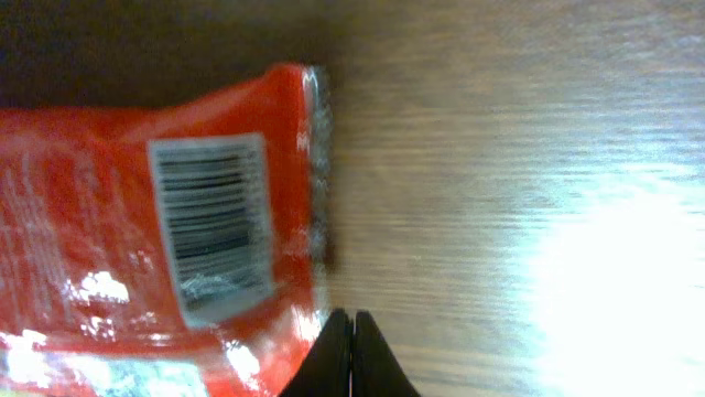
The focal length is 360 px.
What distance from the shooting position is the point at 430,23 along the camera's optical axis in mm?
75

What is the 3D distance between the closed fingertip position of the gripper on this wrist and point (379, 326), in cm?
2.4

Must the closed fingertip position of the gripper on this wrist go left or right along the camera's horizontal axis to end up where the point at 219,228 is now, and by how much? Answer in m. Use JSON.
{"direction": "left", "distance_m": 0.028}

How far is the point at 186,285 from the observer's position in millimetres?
79

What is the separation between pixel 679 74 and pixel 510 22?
3.5 centimetres

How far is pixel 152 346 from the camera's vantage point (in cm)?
8.4

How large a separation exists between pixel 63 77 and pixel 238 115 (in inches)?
2.45

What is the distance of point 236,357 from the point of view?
3.54 inches

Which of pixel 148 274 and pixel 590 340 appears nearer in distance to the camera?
pixel 148 274

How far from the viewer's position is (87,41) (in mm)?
91

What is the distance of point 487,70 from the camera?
76 mm

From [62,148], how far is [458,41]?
0.277 feet

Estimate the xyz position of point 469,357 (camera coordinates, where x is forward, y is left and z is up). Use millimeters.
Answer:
(114, -39, -52)

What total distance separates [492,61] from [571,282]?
0.206 ft

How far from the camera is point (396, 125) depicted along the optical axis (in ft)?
0.28

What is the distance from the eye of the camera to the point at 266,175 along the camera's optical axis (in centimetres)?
7.9

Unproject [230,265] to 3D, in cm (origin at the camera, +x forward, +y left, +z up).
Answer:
(8.2, 2.7, -1.6)

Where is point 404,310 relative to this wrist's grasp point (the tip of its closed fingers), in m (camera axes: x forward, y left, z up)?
(0.016, -0.017, 0.000)

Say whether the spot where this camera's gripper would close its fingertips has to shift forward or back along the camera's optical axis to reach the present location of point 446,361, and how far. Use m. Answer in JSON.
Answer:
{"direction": "forward", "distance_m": 0.022}

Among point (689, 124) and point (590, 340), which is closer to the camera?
point (689, 124)

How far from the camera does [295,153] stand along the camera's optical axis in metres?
0.08

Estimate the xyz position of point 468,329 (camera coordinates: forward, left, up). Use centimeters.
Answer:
(10.9, -3.7, -4.0)

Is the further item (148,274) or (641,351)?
(641,351)

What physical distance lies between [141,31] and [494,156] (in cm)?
9.1

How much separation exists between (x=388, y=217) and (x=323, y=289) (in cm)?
3.1
